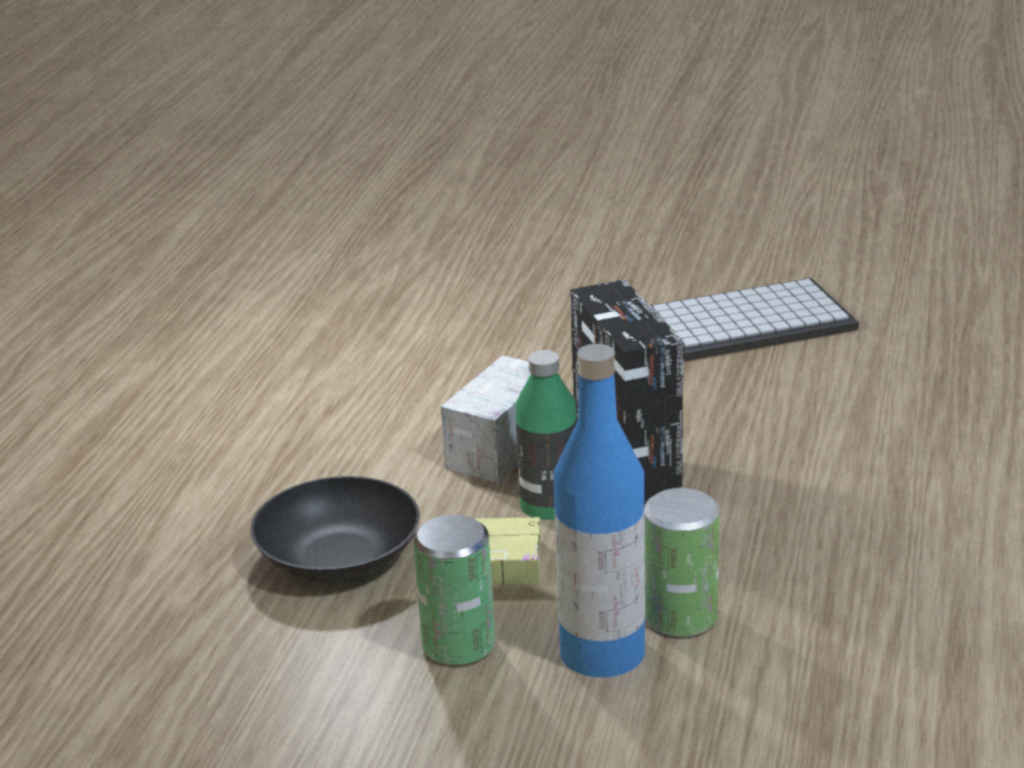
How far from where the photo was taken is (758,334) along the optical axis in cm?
205.6

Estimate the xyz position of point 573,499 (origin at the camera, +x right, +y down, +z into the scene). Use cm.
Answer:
(5.1, 9.6, 144.9)

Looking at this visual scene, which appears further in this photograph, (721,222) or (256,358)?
(721,222)

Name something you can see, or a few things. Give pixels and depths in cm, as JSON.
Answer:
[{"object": "box", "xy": [485, 422], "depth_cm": 178.8}, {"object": "bottle", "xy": [542, 432], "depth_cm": 170.4}]

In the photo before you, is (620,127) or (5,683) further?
(620,127)

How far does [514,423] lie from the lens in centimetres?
181.8

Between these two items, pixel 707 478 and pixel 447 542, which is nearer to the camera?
pixel 447 542

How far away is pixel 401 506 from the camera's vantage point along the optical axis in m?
1.73

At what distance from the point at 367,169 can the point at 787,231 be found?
65.1 centimetres

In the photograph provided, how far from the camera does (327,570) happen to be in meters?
1.62

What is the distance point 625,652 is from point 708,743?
0.12 m

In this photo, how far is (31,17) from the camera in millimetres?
3380

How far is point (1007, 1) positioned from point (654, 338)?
1.86 meters

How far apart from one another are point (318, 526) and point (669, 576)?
39.2 centimetres

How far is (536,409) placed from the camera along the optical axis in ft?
5.57

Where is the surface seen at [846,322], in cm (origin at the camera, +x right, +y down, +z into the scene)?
(39.7, -7.3, 207.5)

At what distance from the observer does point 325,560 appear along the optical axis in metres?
1.70

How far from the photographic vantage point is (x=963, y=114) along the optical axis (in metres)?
2.70
